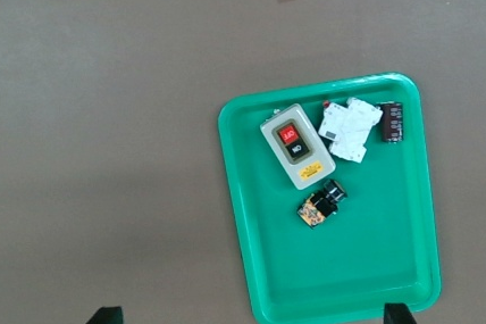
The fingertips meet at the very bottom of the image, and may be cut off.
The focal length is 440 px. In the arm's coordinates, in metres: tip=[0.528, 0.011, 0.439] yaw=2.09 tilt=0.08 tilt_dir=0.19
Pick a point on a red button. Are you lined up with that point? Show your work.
Red button: at (288, 135)
Where the gripper would land: (284, 145)
Gap right in the picture ≈ 0.006 m
Gap up in the picture ≈ 0.012 m
Picture right, in the arm's axes = (cos(yaw), sin(yaw)) = (cos(2.09), sin(2.09)) = (-0.496, 0.868)
Picture up, in the arm's axes = (-sin(yaw), cos(yaw)) = (-0.868, -0.496)
Move = gap right × picture right + gap up × picture up = 0.006 × (-0.496, 0.868) + 0.012 × (-0.868, -0.496) = (-0.013, -0.001) m
New position = tip + move = (0.528, 0.011) + (-0.013, -0.001) = (0.515, 0.010) m
Distance to move = √((-0.013)² + (-0.001)²) = 0.013 m
Lined up (within 0.02 m)? 0.013 < 0.02, so yes
